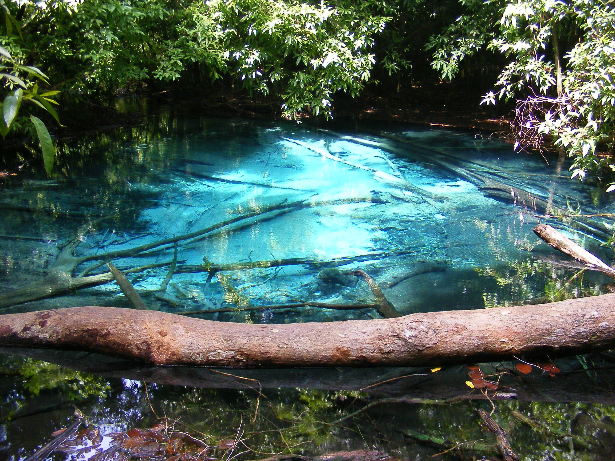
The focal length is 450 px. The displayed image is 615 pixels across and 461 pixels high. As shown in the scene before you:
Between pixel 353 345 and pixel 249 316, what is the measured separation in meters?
0.92

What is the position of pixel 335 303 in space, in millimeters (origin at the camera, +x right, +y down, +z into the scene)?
(190, 492, 3010)

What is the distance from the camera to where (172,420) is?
2.01 metres

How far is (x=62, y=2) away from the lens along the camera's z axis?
5461 millimetres

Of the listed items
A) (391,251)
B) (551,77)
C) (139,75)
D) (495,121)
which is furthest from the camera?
(495,121)

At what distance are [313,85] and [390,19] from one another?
1.96 metres

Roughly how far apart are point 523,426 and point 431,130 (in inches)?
293

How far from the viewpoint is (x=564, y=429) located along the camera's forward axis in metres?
1.96

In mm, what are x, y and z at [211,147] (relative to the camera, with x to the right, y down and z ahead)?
(-1581, -1358, 7387)

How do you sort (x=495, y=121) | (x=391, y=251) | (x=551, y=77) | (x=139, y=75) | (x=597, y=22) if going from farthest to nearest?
1. (x=495, y=121)
2. (x=139, y=75)
3. (x=551, y=77)
4. (x=597, y=22)
5. (x=391, y=251)

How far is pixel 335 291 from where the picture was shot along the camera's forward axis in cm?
328

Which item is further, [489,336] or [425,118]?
[425,118]

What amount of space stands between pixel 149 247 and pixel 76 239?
0.69 metres

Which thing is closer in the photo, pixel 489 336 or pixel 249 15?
pixel 489 336

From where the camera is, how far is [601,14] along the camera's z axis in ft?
15.6

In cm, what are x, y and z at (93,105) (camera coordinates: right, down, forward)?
(-417, -244, 877)

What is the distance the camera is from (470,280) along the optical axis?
3.45 meters

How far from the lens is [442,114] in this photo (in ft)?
33.3

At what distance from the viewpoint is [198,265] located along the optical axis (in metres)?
3.62

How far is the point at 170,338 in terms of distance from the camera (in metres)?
2.30

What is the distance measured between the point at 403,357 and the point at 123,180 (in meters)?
4.66

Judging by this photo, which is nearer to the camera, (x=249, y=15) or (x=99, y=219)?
(x=99, y=219)

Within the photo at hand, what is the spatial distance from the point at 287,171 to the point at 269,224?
6.28ft
